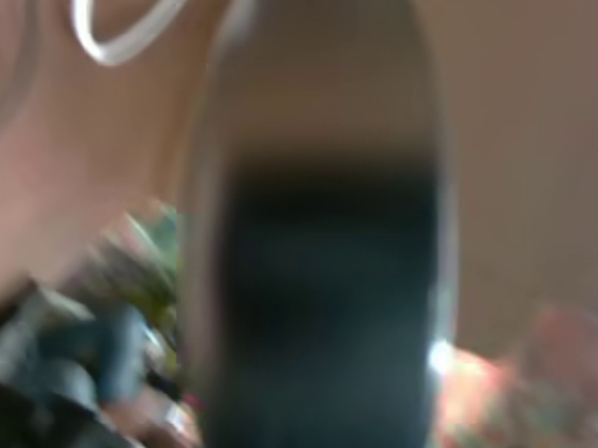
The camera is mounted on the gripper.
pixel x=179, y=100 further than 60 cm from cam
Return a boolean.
True
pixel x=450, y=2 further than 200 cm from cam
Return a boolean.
False
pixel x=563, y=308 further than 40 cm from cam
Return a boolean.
True
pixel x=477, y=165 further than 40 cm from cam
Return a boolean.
True
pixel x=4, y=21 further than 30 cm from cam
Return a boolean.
True
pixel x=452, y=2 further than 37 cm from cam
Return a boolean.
True
